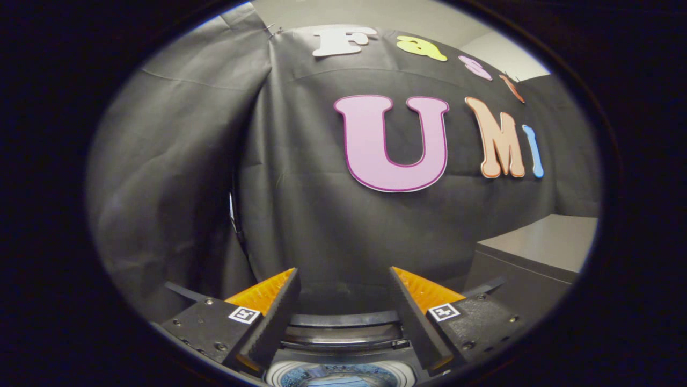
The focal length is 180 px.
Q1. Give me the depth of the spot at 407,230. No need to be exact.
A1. ~42 centimeters

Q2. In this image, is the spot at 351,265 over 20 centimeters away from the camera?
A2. Yes

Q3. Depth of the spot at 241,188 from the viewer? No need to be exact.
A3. ~36 centimeters

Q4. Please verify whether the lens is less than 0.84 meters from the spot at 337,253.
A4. Yes

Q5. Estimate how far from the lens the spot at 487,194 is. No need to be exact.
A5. ~40 centimeters

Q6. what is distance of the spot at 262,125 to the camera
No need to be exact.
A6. ~36 centimeters

